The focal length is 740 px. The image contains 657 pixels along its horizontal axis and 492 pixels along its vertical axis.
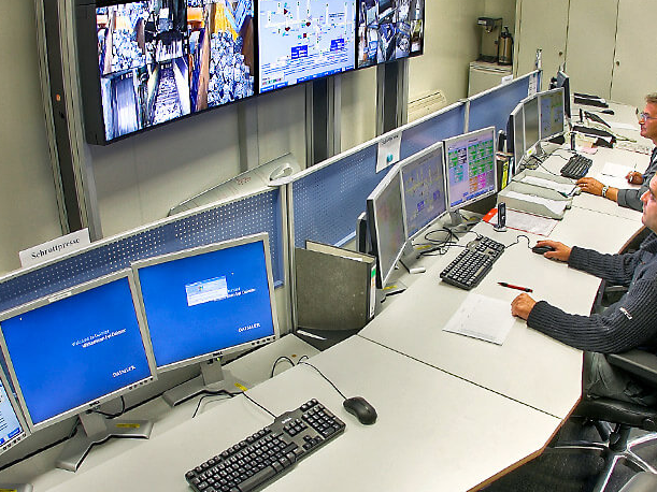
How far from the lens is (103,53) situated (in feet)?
10.8

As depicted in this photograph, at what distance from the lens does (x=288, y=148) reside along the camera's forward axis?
529cm

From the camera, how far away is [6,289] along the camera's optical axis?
6.75 ft

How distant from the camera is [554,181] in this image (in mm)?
4476

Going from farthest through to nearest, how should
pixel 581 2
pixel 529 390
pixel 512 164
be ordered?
pixel 581 2
pixel 512 164
pixel 529 390

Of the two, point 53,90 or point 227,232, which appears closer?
point 227,232

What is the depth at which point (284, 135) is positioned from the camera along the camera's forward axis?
17.1 feet

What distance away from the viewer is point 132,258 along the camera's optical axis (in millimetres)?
2306

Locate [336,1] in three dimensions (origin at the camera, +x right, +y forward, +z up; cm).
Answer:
(5, 486, 155)

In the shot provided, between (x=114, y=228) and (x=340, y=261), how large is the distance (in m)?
1.69

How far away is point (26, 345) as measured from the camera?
1.96 metres

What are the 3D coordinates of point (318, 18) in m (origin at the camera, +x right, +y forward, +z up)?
(-0.06, 4.73, 1.40)

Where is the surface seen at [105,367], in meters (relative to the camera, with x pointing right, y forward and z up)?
(-0.64, 2.13, -0.35)

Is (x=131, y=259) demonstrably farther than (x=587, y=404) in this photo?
No

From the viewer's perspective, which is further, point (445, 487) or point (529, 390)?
point (529, 390)

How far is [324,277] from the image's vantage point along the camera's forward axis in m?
2.75

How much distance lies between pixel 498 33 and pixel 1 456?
749cm

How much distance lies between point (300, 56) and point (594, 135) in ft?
8.09

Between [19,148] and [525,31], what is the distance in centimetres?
642

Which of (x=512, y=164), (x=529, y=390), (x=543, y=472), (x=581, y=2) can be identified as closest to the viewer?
(x=529, y=390)

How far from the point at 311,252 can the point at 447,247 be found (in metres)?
1.09

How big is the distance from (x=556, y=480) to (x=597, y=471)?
22cm

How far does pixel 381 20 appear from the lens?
5.37m
